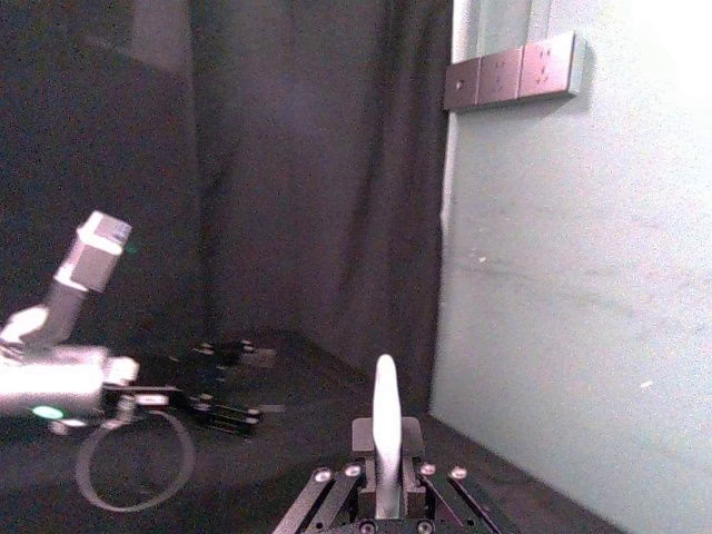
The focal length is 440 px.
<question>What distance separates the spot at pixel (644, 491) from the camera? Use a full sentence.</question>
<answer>In this image, the depth of the spot at pixel (644, 491) is roughly 66.7 cm.</answer>
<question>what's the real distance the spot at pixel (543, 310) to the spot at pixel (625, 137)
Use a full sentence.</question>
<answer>The vector from the spot at pixel (543, 310) to the spot at pixel (625, 137) has a length of 31.2 cm.</answer>
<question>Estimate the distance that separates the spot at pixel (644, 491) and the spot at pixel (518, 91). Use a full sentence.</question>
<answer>The vector from the spot at pixel (644, 491) to the spot at pixel (518, 91) has a length of 67.6 cm.</answer>
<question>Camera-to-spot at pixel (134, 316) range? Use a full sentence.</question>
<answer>The spot at pixel (134, 316) lies at roughly 79.9 cm from the camera.</answer>
